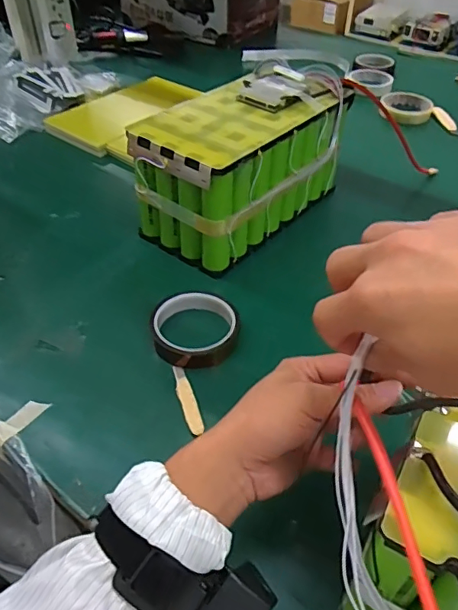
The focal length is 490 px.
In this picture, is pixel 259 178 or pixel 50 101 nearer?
pixel 259 178

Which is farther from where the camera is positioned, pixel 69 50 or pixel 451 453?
pixel 69 50

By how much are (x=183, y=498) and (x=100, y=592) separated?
2.58 inches

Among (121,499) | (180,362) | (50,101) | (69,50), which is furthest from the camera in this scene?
(69,50)

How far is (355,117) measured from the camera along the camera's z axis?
2.644 ft

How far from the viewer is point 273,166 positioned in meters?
0.565

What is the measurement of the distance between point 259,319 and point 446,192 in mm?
397

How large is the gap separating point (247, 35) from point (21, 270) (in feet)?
3.093

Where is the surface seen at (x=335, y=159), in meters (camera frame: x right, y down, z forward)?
(0.146, -0.200, 0.675)

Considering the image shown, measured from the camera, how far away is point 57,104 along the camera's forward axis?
89.3cm

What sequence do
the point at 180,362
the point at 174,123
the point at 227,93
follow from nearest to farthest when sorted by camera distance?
the point at 180,362 < the point at 174,123 < the point at 227,93

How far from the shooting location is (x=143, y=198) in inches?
22.96

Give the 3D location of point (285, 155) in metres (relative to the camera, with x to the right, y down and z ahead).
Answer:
(0.066, -0.175, 0.574)

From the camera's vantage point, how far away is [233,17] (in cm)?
115.2

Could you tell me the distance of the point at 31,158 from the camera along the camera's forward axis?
0.826m

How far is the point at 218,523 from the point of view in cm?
29.1

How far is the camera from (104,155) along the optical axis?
2.587 feet

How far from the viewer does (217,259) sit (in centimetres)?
57.0

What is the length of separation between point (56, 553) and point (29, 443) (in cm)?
14.5

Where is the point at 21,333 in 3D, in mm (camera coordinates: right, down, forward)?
(-218, 30, 517)

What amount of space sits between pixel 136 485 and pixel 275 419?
9.3 cm

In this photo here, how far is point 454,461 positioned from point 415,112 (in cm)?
81.6

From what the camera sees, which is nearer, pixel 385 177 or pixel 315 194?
pixel 315 194
